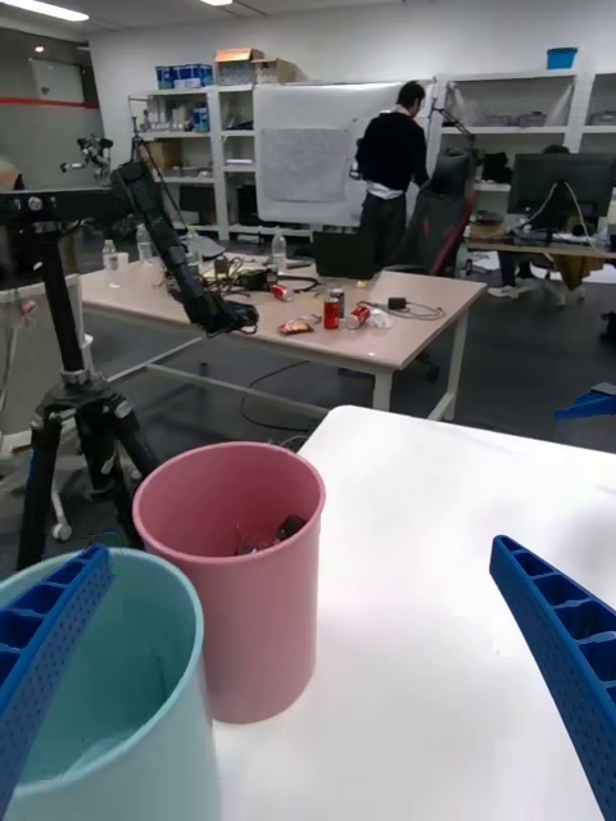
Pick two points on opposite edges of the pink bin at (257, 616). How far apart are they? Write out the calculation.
True span ≈ 26.3 cm
Edge pixels: (205, 446), (304, 689)
Apparent span = sqrt((304 - 205)^2 + (689 - 446)^2) = 262 px
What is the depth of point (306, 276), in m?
2.430
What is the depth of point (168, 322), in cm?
192.2
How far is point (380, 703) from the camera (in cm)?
49.9
